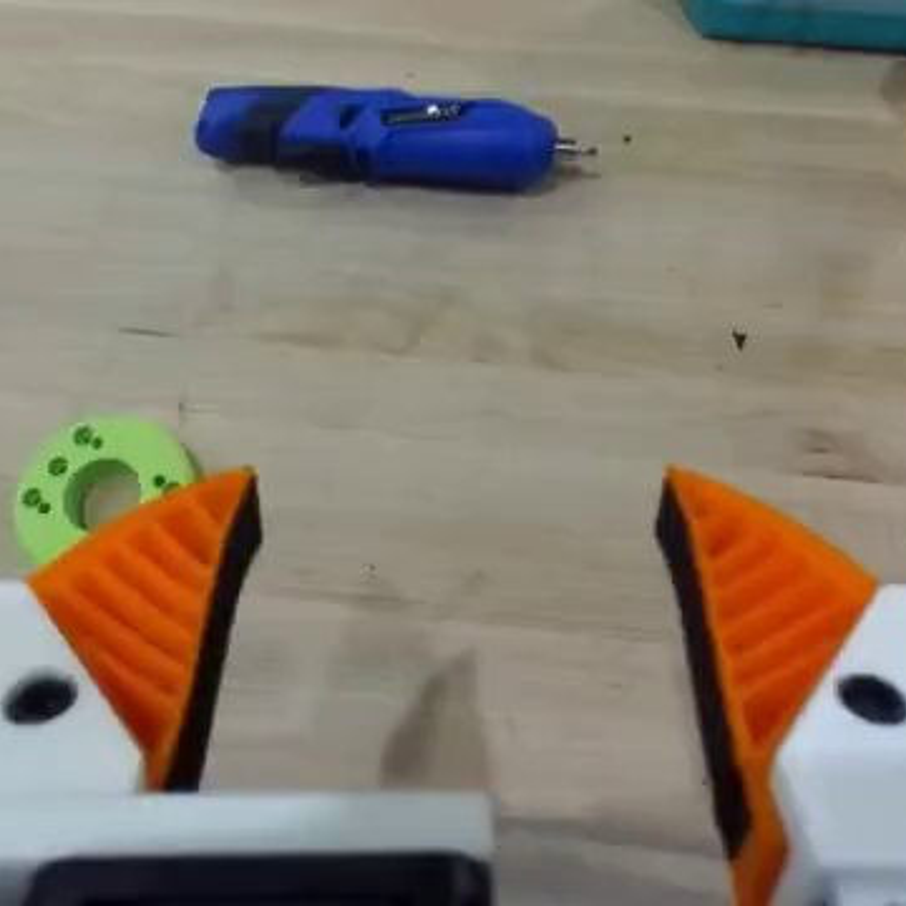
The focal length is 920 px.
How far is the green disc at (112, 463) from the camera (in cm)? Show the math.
Actual size ≈ 8.4 cm
Endpoints: (14, 519), (168, 433)
Size in the image = √((168 - 14)² + (519 - 433)²) = 176 px
Depth = focal length · actual size / size in the image = 920 · 8.4 / 176 = 43.9 cm
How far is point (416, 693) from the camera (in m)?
0.47
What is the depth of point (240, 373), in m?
0.50
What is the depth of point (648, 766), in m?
0.46
